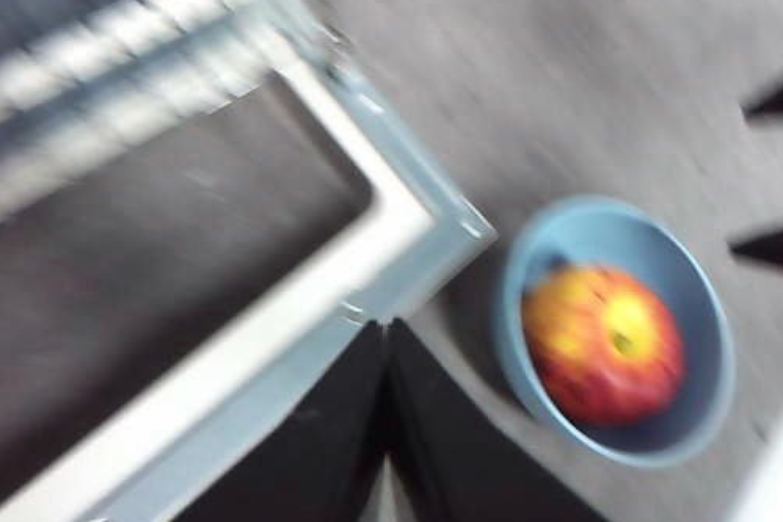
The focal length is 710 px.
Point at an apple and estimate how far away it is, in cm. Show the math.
Location: (603, 339)
Edges: (573, 265), (635, 420)
Span in pixels = √((635 - 573)² + (420 - 265)²) = 167 px
Actual span ≈ 7.5 cm
Distance = focal length · actual span / span in pixels = 710 · 7.5 / 167 = 31.9 cm
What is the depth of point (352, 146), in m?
0.354
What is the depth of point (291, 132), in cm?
37.7
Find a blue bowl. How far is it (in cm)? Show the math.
Location: (582, 229)
Edges: (506, 267), (730, 396)
Span in pixels = √((730 - 506)² + (396 - 267)²) = 258 px
Actual span ≈ 12.2 cm
Distance = focal length · actual span / span in pixels = 710 · 12.2 / 258 = 33.6 cm
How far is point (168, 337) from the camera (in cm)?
31.6
